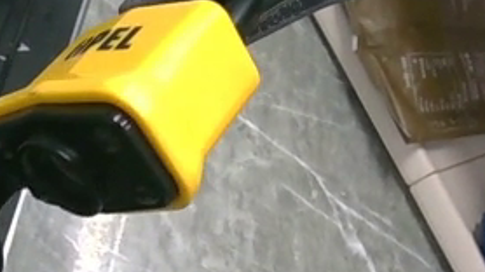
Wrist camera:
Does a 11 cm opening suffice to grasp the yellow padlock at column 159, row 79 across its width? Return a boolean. true
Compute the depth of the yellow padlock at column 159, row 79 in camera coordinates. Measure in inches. 4.6 in
